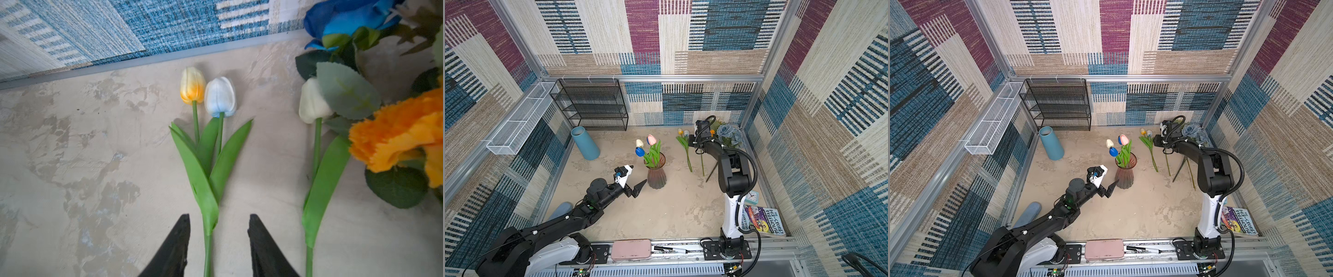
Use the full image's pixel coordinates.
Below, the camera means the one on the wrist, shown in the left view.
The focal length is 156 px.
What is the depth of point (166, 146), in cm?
20.5
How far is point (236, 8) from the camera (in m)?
0.209
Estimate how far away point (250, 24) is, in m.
0.226
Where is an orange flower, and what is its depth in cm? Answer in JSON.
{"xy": [402, 137], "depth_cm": 7.8}
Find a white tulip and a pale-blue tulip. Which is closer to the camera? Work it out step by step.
White tulip: at (312, 103), depth ≈ 14.3 cm
Pale-blue tulip: at (221, 96), depth ≈ 16.3 cm
Comparison: 14.3 < 16.3
Closer: white tulip
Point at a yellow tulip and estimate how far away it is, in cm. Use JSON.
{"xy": [192, 86], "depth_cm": 18.1}
